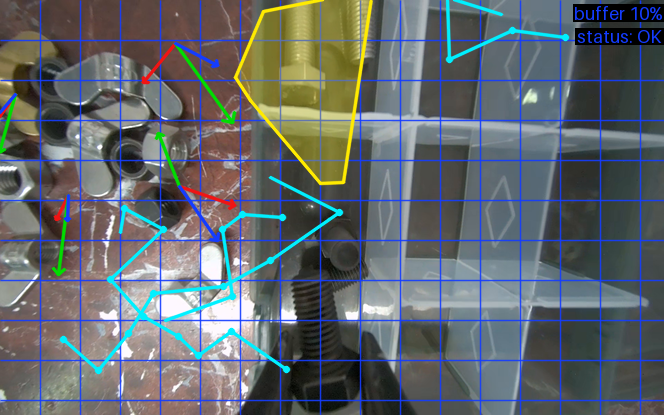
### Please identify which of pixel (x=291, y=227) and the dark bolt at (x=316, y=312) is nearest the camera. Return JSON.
{"answer": "dark bolt at (x=316, y=312)"}

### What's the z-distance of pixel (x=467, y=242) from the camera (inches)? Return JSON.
{"answer_in": 6.1}

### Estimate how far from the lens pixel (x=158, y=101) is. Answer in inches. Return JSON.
{"answer_in": 5.1}

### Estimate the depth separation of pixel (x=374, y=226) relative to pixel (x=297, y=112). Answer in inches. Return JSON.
{"answer_in": 1.9}

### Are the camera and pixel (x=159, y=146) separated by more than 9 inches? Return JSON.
{"answer": false}

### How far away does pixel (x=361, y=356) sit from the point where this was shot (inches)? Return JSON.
{"answer_in": 3.2}

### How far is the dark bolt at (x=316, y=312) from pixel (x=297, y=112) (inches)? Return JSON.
{"answer_in": 2.8}

